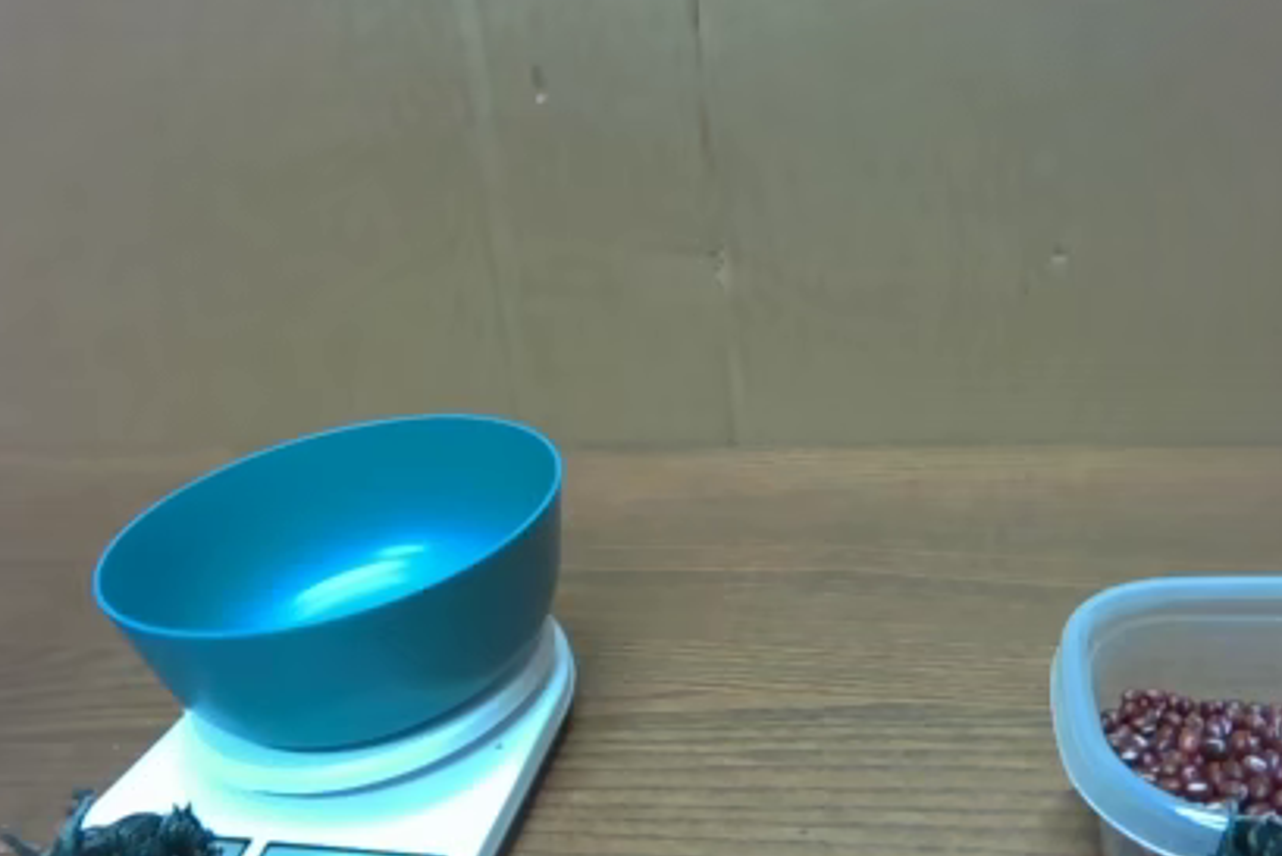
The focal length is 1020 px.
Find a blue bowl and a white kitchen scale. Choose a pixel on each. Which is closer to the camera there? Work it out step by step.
Blue bowl: at (330, 584), depth ≈ 43.9 cm
White kitchen scale: at (358, 829), depth ≈ 33.7 cm
Comparison: 33.7 < 43.9
Closer: white kitchen scale
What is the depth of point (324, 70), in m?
0.617
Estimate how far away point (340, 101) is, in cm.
62.2
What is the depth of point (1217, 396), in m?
0.570
